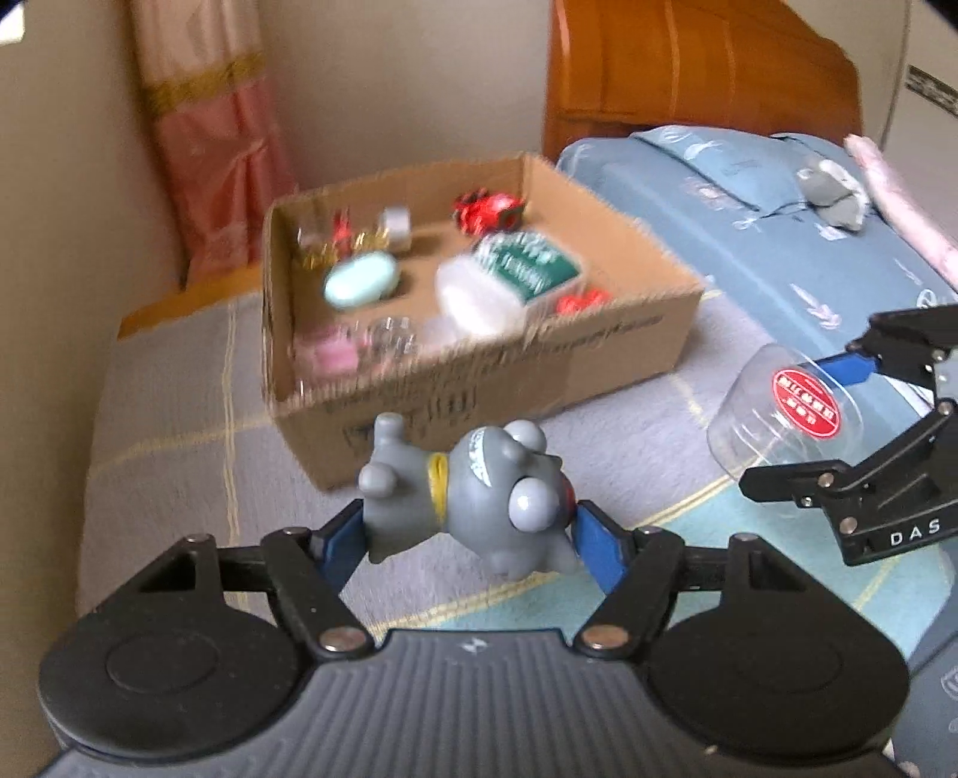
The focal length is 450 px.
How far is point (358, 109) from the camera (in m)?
0.908
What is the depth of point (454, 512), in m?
0.129
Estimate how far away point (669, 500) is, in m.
0.239
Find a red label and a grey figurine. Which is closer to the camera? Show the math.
Red label: at (803, 398), depth ≈ 17.1 cm
Grey figurine: at (497, 492), depth ≈ 12.4 cm
Depths: 12.4 < 17.1
Closer: grey figurine
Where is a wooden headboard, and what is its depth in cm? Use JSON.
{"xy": [630, 66], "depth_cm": 85.2}
